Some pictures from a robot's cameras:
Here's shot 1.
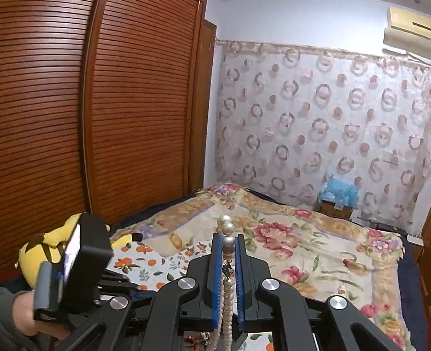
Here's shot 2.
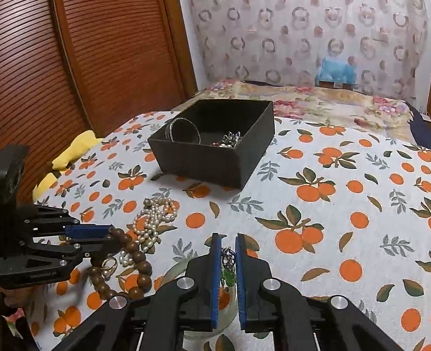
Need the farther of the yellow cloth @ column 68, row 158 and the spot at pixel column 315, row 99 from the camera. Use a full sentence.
Depth comparison of the yellow cloth @ column 68, row 158 and the spot at pixel column 315, row 99: the farther is the spot at pixel column 315, row 99.
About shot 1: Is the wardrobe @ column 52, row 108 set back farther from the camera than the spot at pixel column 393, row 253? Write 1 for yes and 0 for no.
0
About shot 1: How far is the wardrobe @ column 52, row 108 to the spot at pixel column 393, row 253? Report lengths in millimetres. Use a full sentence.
As the crow flies, the wardrobe @ column 52, row 108 to the spot at pixel column 393, row 253 is 1846 mm.
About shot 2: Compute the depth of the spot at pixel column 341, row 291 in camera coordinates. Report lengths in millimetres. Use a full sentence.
The z-distance from the camera to the spot at pixel column 341, row 291 is 133 mm.
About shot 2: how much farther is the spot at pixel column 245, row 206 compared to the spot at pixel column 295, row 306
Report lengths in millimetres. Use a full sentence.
Measured from the camera, the spot at pixel column 245, row 206 sits behind the spot at pixel column 295, row 306 by 165 mm.
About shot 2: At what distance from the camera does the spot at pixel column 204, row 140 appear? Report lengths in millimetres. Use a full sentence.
The estimated depth of the spot at pixel column 204, row 140 from the camera is 350 mm.
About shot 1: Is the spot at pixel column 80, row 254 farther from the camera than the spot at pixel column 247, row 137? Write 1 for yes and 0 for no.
0
